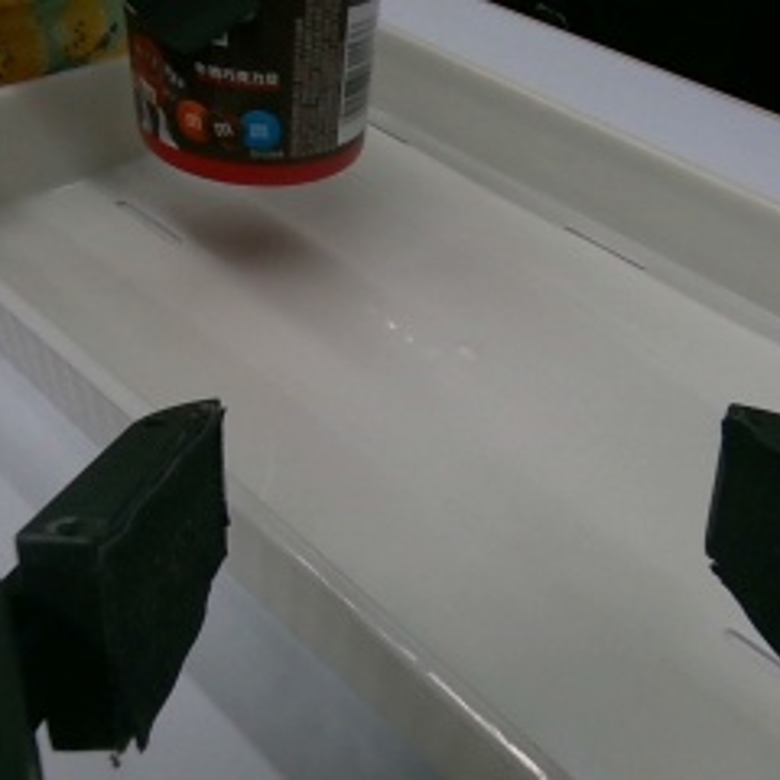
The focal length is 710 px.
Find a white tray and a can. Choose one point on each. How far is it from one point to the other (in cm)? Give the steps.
White tray: at (479, 320), depth ~ 23.2 cm
Can: at (248, 66), depth ~ 17.3 cm
Offset across the image ~ 8.5 cm
Depth offset = 23.2 - 17.3 = 5.9 cm
Straight-line distance = sqrt(offset across the image**2 + depth offset**2) = sqrt(8.5**2 + 5.9**2) = 10.3 cm
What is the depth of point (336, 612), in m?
0.12
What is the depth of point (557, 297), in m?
0.25
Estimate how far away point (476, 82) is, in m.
0.29
